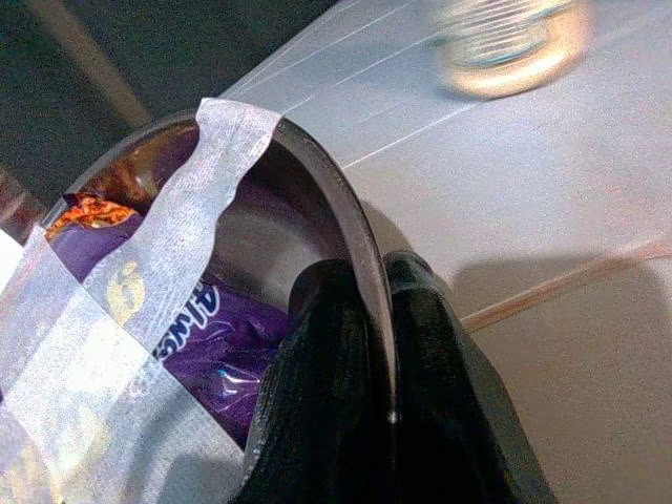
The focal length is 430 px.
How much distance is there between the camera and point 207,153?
11.7 centimetres

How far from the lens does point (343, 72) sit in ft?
1.021

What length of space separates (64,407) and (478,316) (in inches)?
4.50

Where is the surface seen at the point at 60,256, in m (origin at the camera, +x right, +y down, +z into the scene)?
(-0.089, 0.004, 0.138)

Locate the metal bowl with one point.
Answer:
(324,200)

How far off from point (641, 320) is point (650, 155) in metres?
0.058

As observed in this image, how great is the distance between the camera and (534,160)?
15.0 cm

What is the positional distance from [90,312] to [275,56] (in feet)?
1.269

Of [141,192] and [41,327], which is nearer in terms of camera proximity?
[41,327]

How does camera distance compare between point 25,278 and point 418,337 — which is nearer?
point 418,337

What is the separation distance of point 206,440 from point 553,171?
0.427 feet

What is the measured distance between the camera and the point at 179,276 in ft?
0.364

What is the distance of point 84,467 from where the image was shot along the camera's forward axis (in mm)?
106

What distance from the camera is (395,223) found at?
157 millimetres

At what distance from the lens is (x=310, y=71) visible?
349mm

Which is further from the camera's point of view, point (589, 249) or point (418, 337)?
point (589, 249)

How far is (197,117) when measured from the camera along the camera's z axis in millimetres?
123

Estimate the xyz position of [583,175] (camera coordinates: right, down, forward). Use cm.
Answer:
(7.8, -2.2, 13.3)
